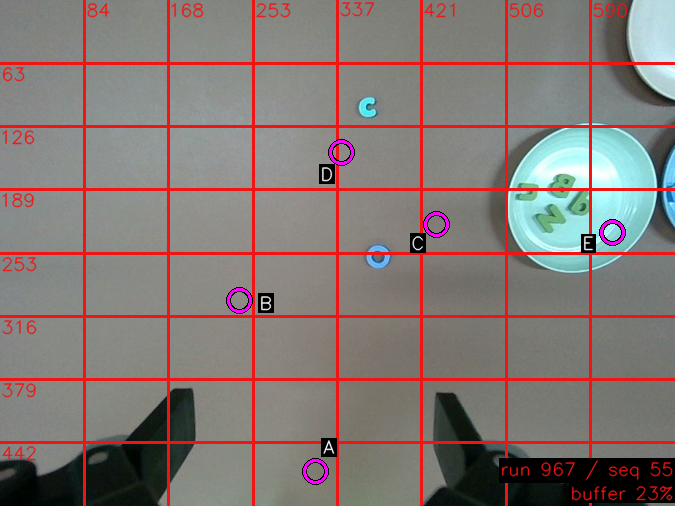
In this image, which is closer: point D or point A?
point D
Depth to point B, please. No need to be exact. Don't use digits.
six hundred two millimetres
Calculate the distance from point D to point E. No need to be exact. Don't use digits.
three hundred ninety-three millimetres
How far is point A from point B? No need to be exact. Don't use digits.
three hundred ten millimetres
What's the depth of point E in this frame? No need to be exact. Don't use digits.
five hundred sixty-four millimetres
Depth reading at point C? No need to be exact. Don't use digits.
five hundred seventy-five millimetres
